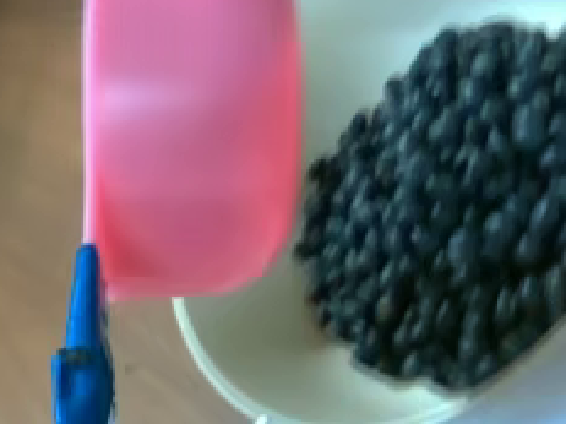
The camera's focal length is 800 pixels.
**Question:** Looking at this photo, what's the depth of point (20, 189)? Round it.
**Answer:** 25in.

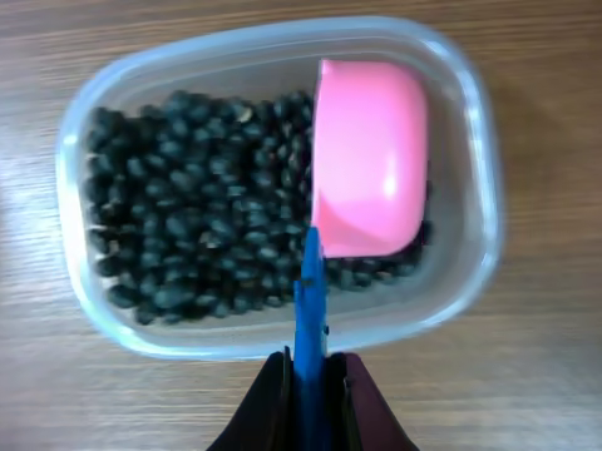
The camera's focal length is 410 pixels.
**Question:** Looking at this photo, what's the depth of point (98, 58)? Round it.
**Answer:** 9in.

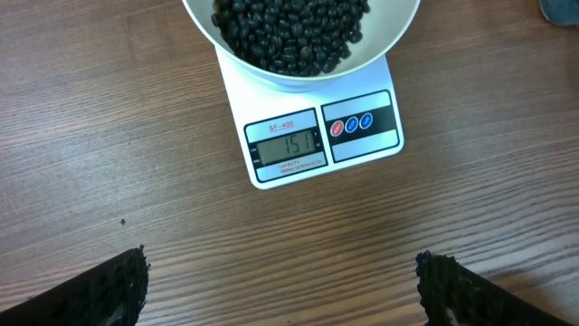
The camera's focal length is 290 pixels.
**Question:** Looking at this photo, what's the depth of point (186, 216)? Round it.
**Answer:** 11in.

